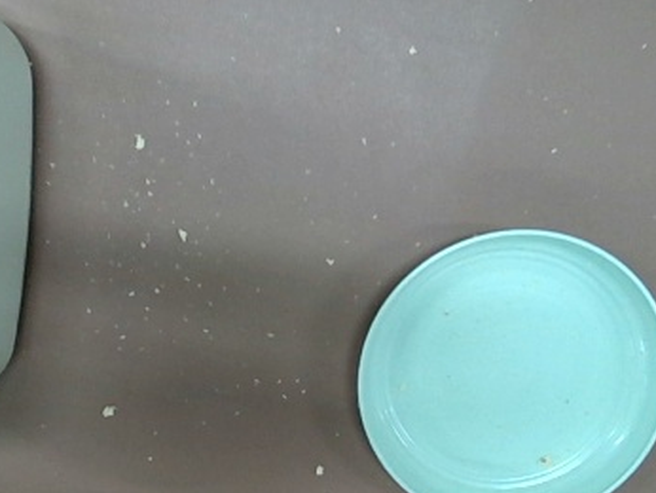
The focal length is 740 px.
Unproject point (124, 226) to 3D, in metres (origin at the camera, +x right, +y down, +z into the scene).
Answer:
(-0.135, -0.013, 0.475)

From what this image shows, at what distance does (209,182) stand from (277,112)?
0.205 feet

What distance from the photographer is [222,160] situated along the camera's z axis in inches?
18.58

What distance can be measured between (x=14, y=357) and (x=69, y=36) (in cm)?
21.7

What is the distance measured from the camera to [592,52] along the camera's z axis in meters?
0.474

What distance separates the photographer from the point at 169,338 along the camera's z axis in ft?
1.597

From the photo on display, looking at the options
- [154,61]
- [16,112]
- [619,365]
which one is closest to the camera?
[16,112]

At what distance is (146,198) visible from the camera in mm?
473

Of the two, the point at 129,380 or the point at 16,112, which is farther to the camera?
the point at 129,380

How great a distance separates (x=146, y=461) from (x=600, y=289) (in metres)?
0.323

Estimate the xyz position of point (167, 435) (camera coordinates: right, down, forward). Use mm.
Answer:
(-111, 131, 496)

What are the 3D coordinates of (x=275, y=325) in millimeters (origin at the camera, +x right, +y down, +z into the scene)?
(-36, 53, 489)

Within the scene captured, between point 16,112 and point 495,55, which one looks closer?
point 16,112

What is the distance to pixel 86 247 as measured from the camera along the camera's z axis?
1.560 feet

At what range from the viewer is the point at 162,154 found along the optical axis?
0.470 meters

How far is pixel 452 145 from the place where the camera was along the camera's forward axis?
1.568 ft

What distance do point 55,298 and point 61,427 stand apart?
3.64 inches

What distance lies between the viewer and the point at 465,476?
50.1 cm

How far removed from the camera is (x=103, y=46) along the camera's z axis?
458 mm

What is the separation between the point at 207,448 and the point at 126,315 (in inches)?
4.27

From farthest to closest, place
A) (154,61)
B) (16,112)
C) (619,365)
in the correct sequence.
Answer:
1. (619,365)
2. (154,61)
3. (16,112)

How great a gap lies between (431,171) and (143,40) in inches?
7.89

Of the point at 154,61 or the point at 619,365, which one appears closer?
the point at 154,61
